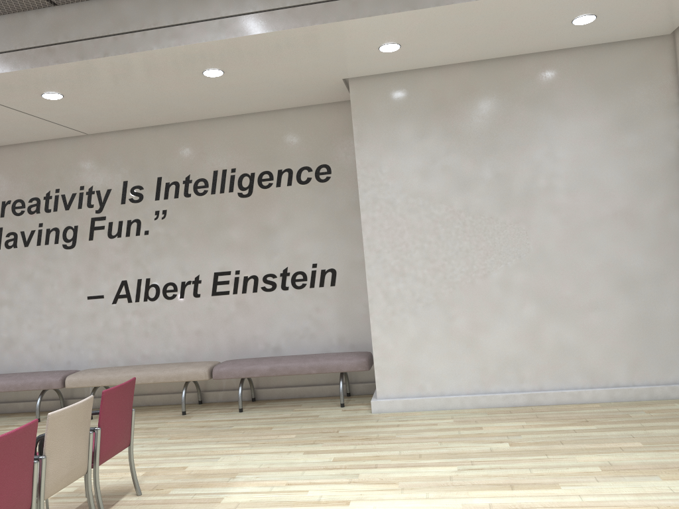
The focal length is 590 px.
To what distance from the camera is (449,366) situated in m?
6.04

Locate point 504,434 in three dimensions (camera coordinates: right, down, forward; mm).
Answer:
(1419, 1545, 5063)

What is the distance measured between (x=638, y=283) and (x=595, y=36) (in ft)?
7.88

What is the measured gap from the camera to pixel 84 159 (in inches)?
298

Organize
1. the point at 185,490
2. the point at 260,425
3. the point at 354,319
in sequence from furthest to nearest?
the point at 354,319 → the point at 260,425 → the point at 185,490

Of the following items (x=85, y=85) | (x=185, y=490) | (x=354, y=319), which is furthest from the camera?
(x=354, y=319)

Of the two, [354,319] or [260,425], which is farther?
[354,319]

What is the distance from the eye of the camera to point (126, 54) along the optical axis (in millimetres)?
4930

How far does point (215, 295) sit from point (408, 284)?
8.44ft

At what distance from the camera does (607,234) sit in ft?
19.0

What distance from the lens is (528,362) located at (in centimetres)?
592

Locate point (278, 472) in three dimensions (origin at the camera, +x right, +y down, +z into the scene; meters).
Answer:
(-0.48, 1.71, 4.63)

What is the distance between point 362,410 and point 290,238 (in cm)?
223

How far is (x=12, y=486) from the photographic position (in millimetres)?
3112

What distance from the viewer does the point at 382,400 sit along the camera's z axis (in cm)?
610

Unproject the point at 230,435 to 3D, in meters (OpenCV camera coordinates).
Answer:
(-1.07, 1.77, 5.79)

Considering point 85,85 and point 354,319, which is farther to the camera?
point 354,319

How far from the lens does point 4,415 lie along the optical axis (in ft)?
24.8

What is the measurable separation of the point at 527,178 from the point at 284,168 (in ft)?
9.42

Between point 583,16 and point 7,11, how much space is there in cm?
492

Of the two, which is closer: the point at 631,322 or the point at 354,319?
the point at 631,322

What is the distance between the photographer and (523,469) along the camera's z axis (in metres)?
4.24

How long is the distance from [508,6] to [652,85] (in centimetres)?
204
